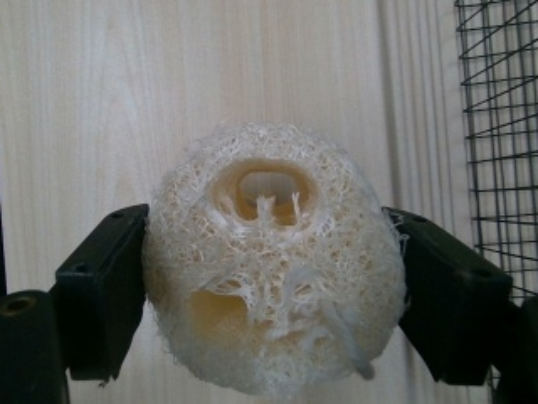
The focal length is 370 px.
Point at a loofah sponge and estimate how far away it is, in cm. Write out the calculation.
Pixel: (274, 275)
Edge pixels: (145, 279), (395, 238)
Size in pixels = √((395 - 145)² + (279 - 238)²) = 253 px
Real size ≈ 5.8 cm
Depth = focal length × real size / size in pixels = 370 × 5.8 / 253 = 8.5 cm
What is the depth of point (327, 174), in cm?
8.1
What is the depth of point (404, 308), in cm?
8.4
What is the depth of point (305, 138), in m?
0.08
